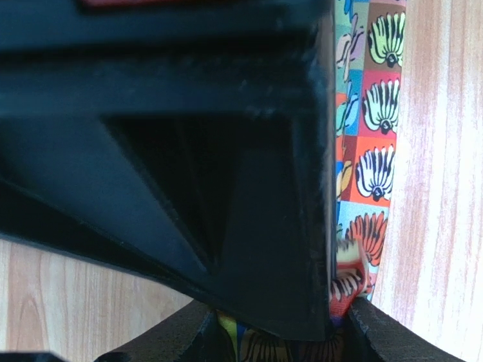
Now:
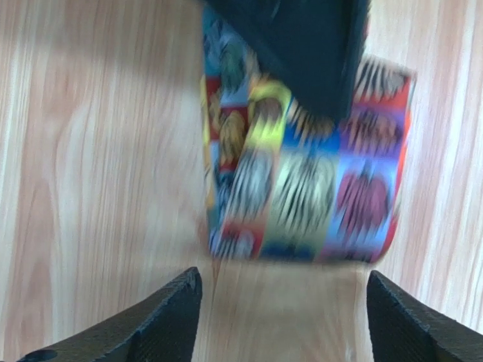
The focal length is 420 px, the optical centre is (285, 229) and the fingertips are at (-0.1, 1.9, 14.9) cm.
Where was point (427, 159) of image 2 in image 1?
[407, 247]
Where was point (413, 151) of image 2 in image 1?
[392, 240]
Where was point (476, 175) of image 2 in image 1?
[460, 259]
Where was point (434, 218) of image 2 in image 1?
[417, 306]
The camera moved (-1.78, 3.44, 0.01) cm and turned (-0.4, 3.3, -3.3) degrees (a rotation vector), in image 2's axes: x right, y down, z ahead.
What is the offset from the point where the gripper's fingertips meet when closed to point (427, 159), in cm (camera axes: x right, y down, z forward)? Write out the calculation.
Same point in image 1: (407, 247)
Lens distortion: small
Without the rotation = (407, 247) rotated by (0.4, -3.3, 3.3) degrees = (380, 250)
Shift in y = 250 − 159 = 91 px
Pixels from centre = 250 − 229 = 21 px
Depth = (focal length × move down − pixels from centre × move ahead) / shift = (420 × 3.44 − 21 × 0.01) / 91 = (1444.8 − 0.21) / 91 = 1444.59 / 91 = 15.9 cm
Right of the camera = (x − centre x) × depth / focal length = (427 − 285) × 15.9 / 420 = 5.4 cm
Down from the camera = (y − centre y) × depth / focal length = (159 − 229) × 15.9 / 420 = -2.6 cm
Offset = (right, down, depth) − fingertips = (5.4, -2.6, 15.9) − (-0.1, 1.9, 14.9) = (5.5, -4.5, 1.0) cm
If I closed now, would that point be between the fingertips? no
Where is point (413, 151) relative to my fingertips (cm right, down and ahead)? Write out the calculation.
Same point in image 1: (392, 240)
Lens distortion: small
Without the rotation = (392, 240) rotated by (0.4, -3.3, 3.3) degrees = (366, 242)
Shift in y = 242 − 151 = 91 px
Pixels from centre = 242 − 229 = 13 px
Depth = (focal length × move down − pixels from centre × move ahead) / shift = (420 × 3.44 − 13 × 0.01) / 91 = (1444.8 − 0.13) / 91 = 1444.67 / 91 = 15.9 cm
Right of the camera = (x − centre x) × depth / focal length = (413 − 285) × 15.9 / 420 = 4.8 cm
Down from the camera = (y − centre y) × depth / focal length = (151 − 229) × 15.9 / 420 = -3.0 cm
Offset = (right, down, depth) − fingertips = (4.8, -3.0, 15.9) − (-0.1, 1.9, 14.9) = (4.9, -4.9, 1.0) cm
If I closed now, would that point be between the fingertips? no
